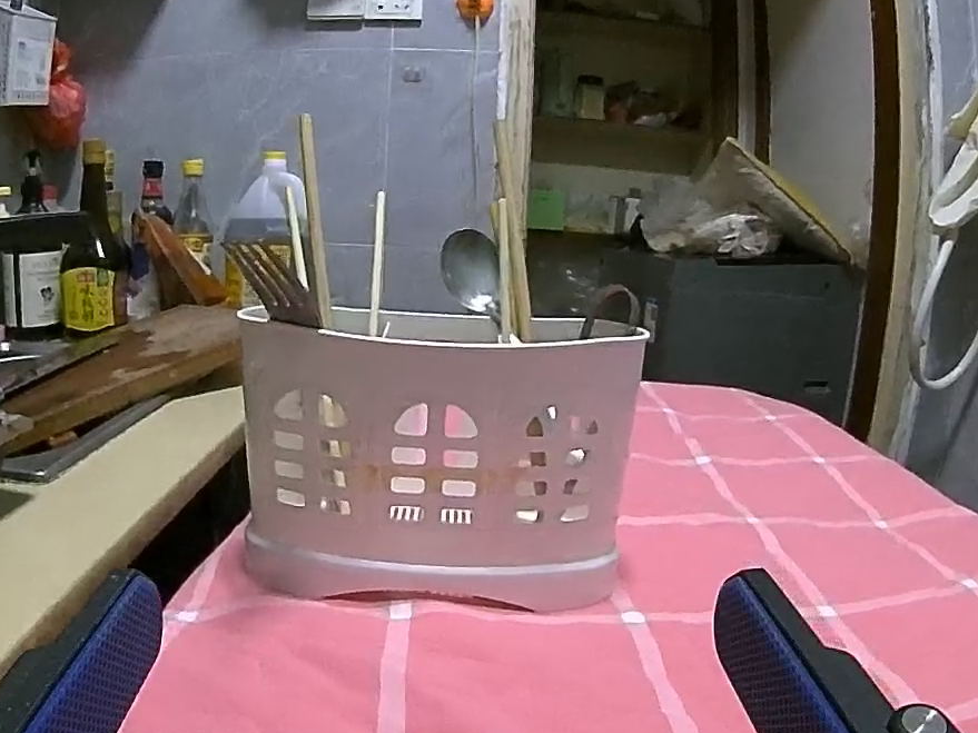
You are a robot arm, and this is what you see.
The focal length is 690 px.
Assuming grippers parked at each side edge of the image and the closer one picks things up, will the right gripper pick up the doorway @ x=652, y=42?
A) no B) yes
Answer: B
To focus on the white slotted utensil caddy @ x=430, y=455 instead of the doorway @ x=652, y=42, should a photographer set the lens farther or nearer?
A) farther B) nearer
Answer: B
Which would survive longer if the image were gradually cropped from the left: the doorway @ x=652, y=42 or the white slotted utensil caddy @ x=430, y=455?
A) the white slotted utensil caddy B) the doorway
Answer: B
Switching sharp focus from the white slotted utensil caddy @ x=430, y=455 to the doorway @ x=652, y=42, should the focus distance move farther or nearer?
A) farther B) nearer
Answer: A
